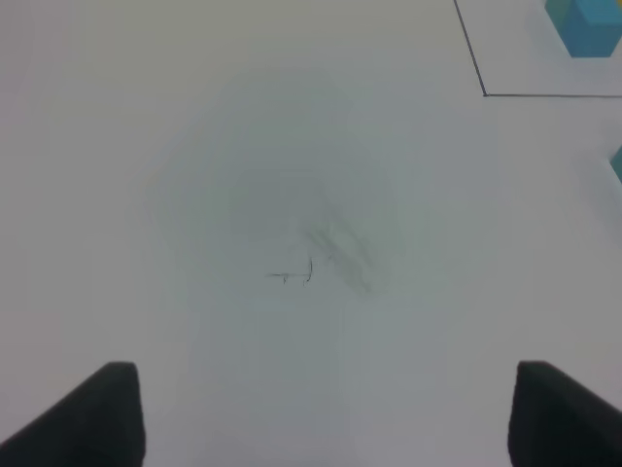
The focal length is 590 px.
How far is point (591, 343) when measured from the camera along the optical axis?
0.354m

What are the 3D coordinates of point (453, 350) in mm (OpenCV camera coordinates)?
(84, 71, 350)

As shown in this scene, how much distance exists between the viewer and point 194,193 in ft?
1.346

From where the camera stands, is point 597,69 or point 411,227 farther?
point 597,69

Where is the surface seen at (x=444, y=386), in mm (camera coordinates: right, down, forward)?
(76, 89, 337)

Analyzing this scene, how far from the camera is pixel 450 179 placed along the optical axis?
42.2 centimetres

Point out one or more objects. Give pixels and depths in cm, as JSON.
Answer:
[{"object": "template sky-blue cube", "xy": [585, 23], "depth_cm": 48.1}]

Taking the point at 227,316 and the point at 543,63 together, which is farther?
the point at 543,63

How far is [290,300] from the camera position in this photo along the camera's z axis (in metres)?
0.366

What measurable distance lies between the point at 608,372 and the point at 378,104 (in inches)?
9.67

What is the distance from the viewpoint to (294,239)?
1.281ft

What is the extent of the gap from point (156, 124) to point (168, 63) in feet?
0.221

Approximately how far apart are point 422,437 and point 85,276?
0.223m

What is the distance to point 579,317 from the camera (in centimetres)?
36.4

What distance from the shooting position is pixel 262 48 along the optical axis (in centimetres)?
49.7

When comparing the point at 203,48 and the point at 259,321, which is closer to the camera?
the point at 259,321

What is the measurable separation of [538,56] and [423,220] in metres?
0.203

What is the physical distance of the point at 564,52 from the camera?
0.501 meters
